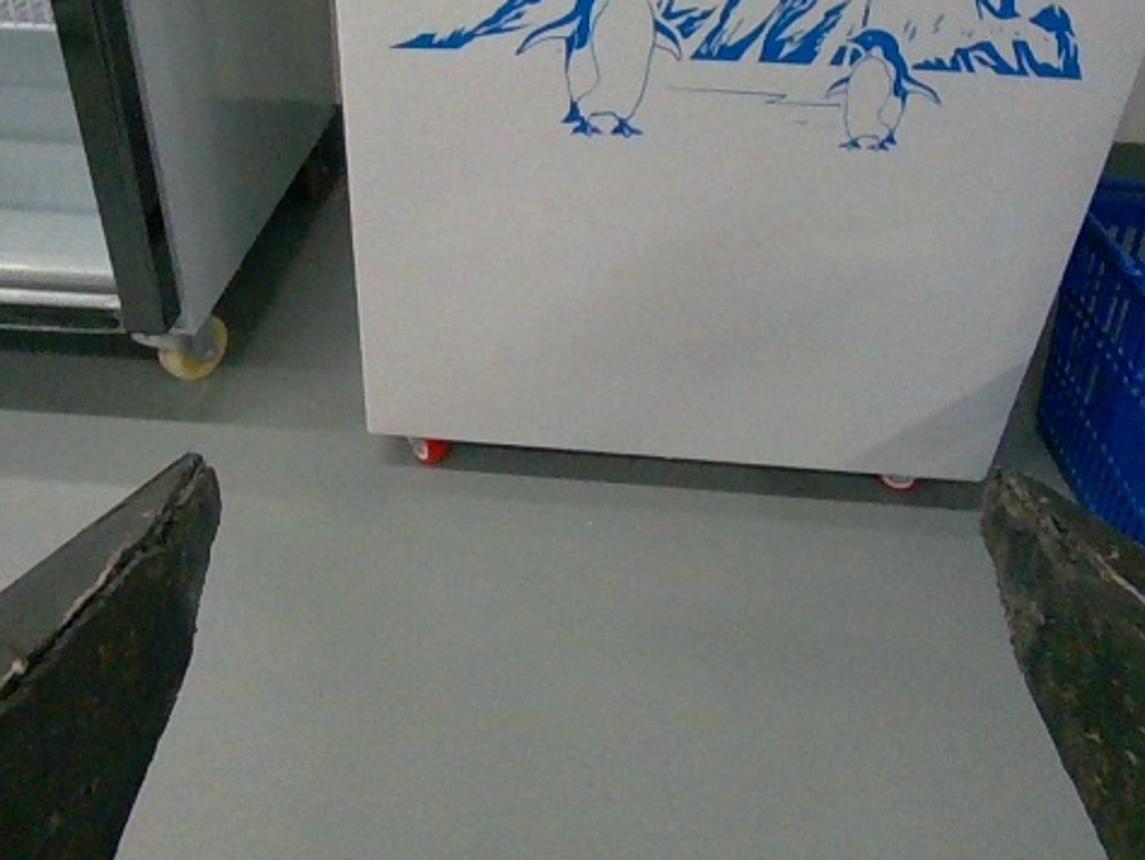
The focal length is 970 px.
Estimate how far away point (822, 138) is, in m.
0.623
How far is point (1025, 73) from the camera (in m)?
0.585
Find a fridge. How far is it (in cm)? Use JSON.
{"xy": [757, 90], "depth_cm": 61.2}
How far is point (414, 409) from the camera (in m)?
0.781
